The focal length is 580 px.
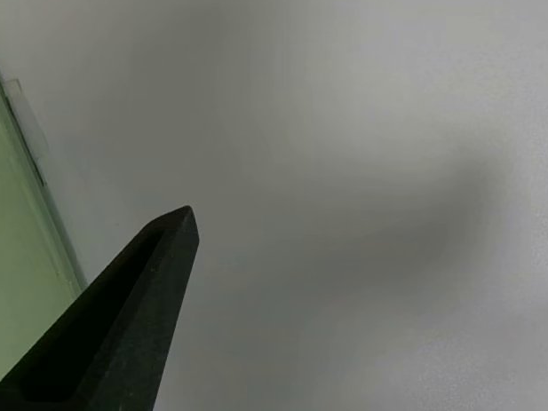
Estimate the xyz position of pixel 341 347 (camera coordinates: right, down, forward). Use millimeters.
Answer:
(26, 54, 214)

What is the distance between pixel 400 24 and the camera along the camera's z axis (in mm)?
205

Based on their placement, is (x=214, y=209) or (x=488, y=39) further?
(x=214, y=209)

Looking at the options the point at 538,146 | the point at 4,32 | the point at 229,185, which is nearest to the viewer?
the point at 538,146

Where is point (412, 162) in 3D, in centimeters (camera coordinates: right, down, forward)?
(5.0, -1.6, 20.5)

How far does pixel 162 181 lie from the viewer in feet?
0.752

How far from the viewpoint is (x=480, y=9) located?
19.7 centimetres

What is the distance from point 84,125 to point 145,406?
0.163 meters

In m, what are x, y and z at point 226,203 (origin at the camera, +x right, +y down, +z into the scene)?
(-0.017, 0.000, 0.223)

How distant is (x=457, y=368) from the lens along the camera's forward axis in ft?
0.665

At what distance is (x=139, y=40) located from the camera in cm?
22.9

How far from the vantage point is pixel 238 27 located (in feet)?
0.720

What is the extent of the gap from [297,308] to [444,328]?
5.6 cm

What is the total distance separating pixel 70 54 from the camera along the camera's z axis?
237 millimetres

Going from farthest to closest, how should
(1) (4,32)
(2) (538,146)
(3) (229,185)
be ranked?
1. (1) (4,32)
2. (3) (229,185)
3. (2) (538,146)

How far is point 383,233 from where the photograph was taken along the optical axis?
0.208 meters

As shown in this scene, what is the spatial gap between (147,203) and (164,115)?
0.034 m

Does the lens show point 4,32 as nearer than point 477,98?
No

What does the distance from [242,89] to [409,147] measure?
6.5 centimetres

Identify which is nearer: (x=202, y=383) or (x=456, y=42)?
(x=456, y=42)

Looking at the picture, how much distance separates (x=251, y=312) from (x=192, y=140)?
0.069 metres

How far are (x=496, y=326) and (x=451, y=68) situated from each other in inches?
3.70

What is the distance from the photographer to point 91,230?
23.8cm
